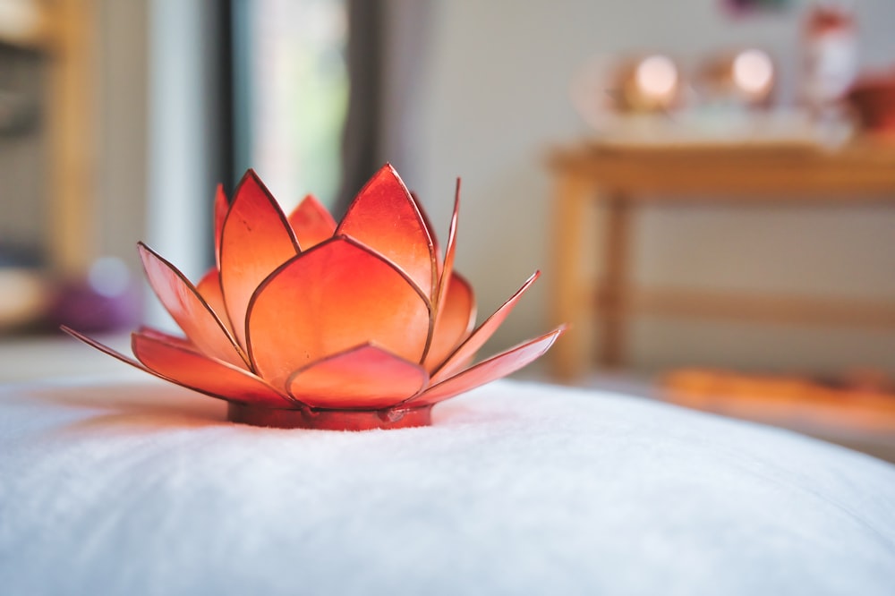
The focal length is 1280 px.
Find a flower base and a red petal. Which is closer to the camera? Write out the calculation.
Flower base: pixel (331, 417), depth ~ 33.2 cm
Red petal: pixel (442, 308), depth ~ 37.7 cm
Depths: 33.2 < 37.7
Closer: flower base
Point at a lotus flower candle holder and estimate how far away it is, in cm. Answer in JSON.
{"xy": [325, 316], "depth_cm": 32.5}
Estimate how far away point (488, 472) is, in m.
0.29
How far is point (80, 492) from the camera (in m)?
0.29
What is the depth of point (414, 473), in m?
0.29
